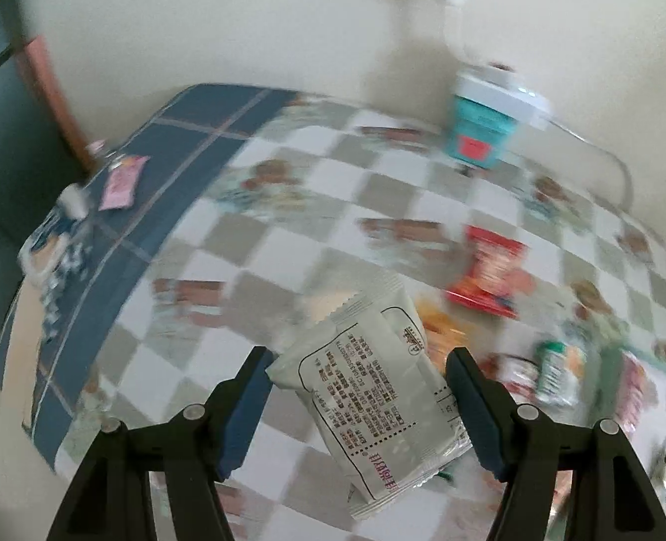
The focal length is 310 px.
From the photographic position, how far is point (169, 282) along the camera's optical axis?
0.991 feet

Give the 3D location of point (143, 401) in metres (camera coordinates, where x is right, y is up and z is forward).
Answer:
(-0.191, -0.127, 0.241)

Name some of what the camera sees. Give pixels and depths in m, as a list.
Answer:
- pink wrapper (123, 182): 0.347 m
- white snack packet (374, 394): 0.101 m
- teal-and-white box (488, 119): 0.301 m
- checkered tablecloth (285, 239): 0.322 m

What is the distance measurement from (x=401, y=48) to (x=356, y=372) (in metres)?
0.43

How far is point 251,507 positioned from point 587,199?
22.79 inches

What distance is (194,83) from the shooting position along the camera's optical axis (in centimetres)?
53.2

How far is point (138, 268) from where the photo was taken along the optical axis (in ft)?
1.02

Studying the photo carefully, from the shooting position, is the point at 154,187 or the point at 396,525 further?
the point at 154,187

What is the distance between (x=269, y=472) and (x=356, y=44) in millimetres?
533

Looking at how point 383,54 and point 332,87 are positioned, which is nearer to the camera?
point 383,54

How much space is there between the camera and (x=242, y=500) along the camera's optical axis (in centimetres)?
20.0

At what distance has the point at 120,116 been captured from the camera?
73.5cm

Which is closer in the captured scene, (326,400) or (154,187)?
(326,400)

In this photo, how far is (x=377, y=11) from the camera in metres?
0.30

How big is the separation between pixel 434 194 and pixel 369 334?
28.5 centimetres

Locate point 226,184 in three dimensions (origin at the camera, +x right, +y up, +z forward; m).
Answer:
(-0.137, 0.110, 0.365)

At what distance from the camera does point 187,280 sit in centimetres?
30.2

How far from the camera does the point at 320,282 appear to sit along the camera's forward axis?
0.30 meters
